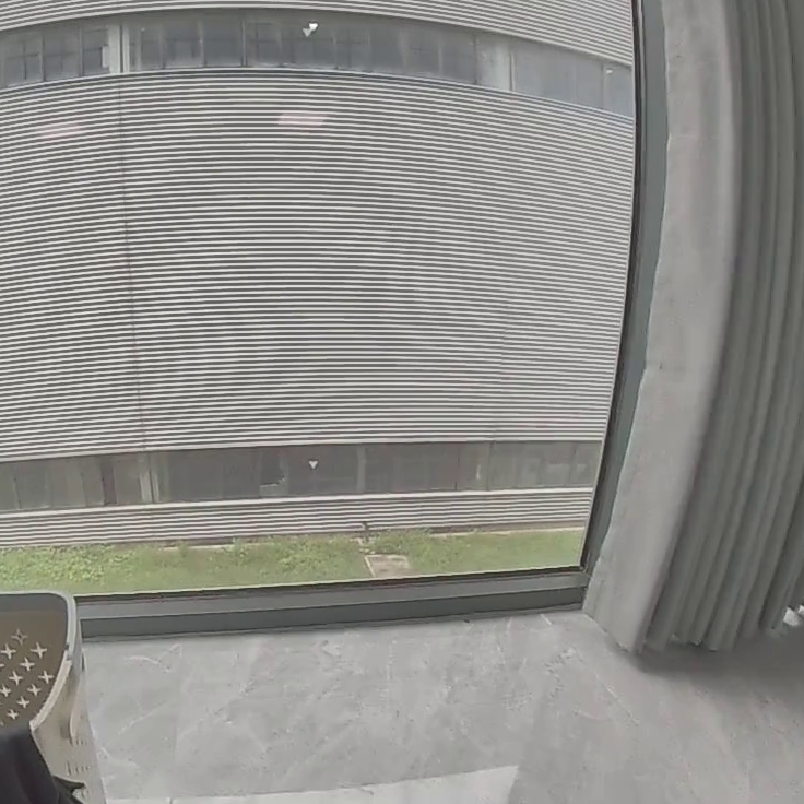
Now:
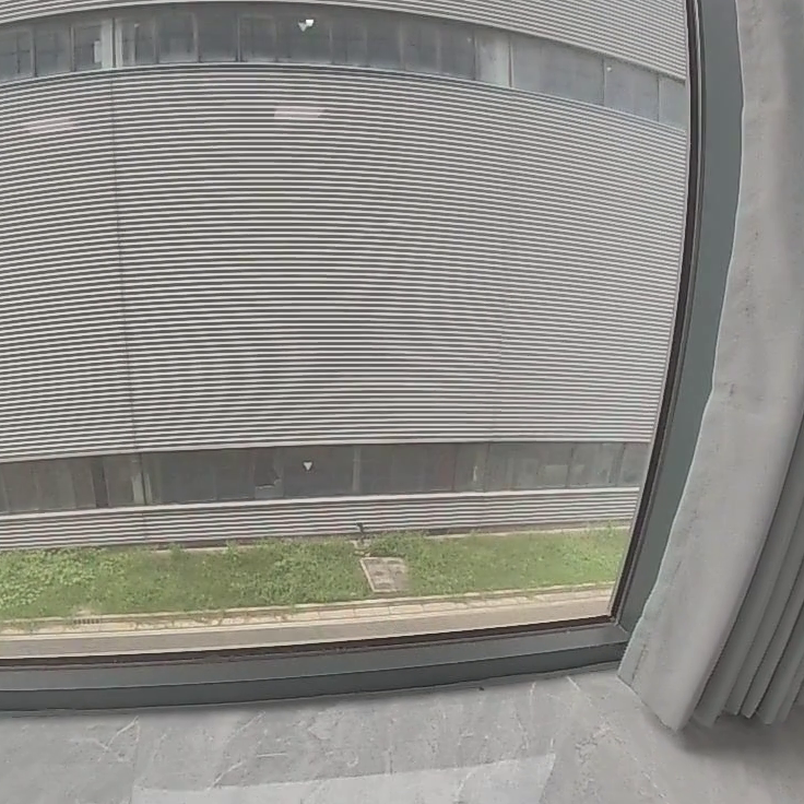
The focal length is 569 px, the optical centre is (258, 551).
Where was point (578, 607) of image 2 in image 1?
[553, 564]
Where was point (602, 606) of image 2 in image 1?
[573, 561]
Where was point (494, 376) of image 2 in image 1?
[470, 360]
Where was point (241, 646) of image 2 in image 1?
[265, 584]
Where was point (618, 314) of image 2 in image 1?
[574, 309]
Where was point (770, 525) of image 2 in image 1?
[697, 474]
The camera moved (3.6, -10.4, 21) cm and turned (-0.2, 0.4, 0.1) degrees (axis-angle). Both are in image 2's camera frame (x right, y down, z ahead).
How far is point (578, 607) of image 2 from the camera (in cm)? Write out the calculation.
Same point in image 1: (553, 564)
Lens distortion: too large to triangulate
Estimated depth: about 107.0 cm
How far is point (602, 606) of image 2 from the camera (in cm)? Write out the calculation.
Same point in image 1: (573, 561)
Lens distortion: too large to triangulate
Estimated depth: about 107.6 cm
